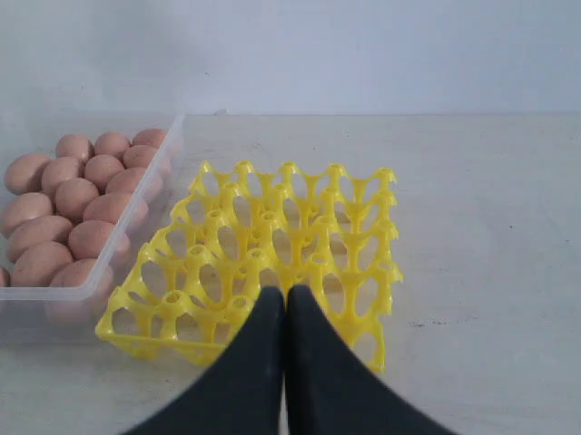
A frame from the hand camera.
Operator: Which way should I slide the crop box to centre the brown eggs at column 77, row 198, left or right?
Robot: left
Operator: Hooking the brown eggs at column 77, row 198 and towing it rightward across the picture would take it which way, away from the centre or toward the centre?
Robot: toward the centre
